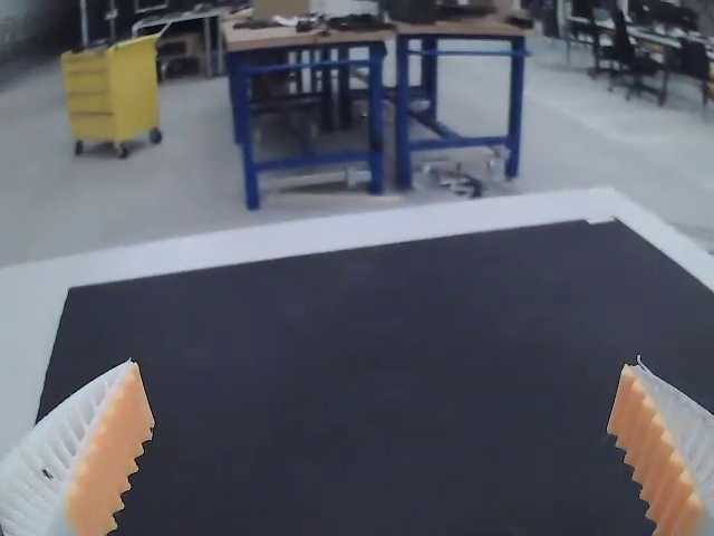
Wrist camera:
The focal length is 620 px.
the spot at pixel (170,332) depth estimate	0.780 m
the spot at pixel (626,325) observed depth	0.792 m
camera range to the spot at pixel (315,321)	0.811 m
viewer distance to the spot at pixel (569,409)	0.646 m
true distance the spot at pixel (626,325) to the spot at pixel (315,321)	0.426 m
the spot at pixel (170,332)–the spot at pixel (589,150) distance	4.061 m
